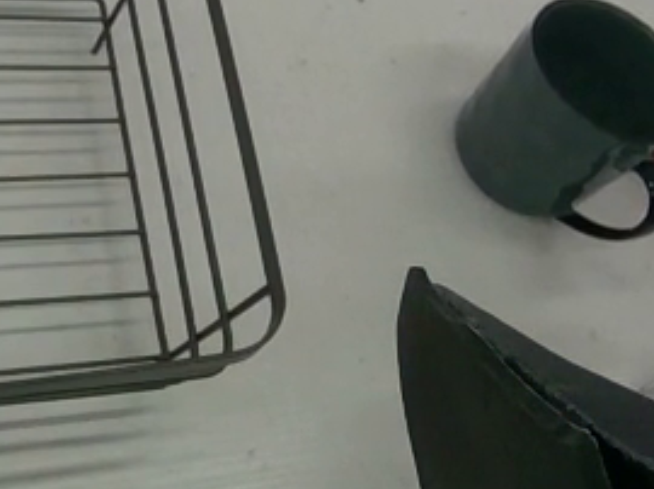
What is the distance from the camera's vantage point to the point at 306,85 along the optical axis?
0.524 meters

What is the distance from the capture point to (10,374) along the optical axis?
371 millimetres

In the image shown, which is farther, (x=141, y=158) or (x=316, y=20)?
(x=316, y=20)

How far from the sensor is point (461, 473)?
0.394 feet

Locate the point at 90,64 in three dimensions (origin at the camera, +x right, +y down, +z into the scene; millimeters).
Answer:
(-122, -93, 474)

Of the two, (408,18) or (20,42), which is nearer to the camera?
(20,42)

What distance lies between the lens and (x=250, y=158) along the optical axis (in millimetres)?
349

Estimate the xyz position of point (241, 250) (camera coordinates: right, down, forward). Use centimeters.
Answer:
(-4.3, 0.3, 46.0)

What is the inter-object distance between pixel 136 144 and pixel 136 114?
1.8 centimetres

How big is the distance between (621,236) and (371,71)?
16.1 centimetres

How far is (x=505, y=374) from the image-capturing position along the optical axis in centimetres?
10.5

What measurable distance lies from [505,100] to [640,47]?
0.082 meters

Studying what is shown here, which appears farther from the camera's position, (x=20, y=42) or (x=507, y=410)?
(x=20, y=42)

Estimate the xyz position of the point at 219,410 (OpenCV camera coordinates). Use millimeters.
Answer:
(-48, 73, 419)

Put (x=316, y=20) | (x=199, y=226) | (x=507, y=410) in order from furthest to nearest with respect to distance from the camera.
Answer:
(x=316, y=20) → (x=199, y=226) → (x=507, y=410)

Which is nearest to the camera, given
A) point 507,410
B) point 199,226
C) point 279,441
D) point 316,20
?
point 507,410

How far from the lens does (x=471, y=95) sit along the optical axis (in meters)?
0.542

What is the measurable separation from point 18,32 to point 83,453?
0.220m

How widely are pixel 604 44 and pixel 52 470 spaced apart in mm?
358

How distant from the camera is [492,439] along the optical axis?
0.108 metres

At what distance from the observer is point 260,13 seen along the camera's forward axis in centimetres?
53.6

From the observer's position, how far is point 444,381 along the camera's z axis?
0.126m

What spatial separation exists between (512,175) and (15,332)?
0.889ft
